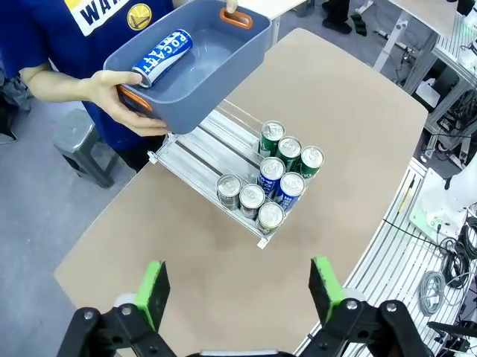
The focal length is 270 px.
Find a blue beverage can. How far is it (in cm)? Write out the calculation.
Position in the image: (272, 166)
Opposite edges: (260, 171), (279, 180)
Apparent size = sqrt((279 - 260)^2 + (180 - 171)^2) = 21 px
True size: about 4.2 cm
Depth = focal length * true size / apparent size = 270 * 4.2 / 21 = 54.0 cm
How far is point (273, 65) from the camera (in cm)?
82.9
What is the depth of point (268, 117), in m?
0.76
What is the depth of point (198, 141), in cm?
71.9
